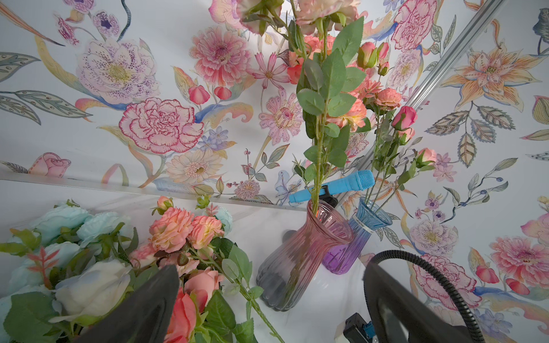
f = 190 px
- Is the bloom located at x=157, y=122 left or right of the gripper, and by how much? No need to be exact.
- left: 0.25 meters
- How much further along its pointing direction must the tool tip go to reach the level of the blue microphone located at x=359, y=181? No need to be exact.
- approx. 0.34 meters
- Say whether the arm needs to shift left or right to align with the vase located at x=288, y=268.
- right
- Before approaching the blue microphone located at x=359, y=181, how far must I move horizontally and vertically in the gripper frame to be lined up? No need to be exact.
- right: 0.21 meters, then down: 0.15 meters
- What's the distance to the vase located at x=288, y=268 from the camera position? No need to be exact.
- approx. 0.37 meters
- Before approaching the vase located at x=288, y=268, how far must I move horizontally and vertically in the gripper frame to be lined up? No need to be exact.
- right: 0.03 meters, then down: 0.24 meters
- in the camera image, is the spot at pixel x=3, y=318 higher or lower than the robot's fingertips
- lower
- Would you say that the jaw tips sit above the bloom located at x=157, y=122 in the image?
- no
